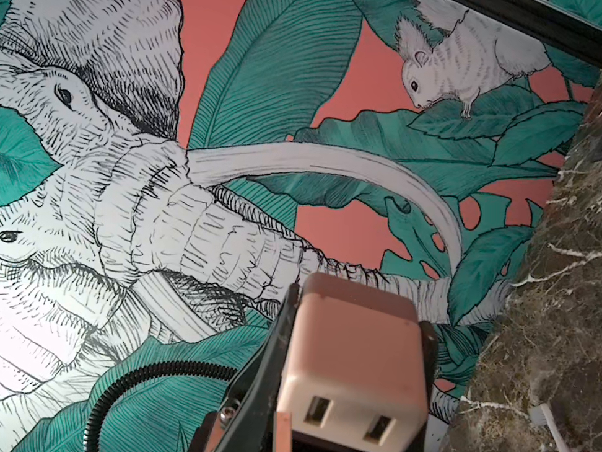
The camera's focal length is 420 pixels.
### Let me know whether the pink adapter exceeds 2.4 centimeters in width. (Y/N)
Y

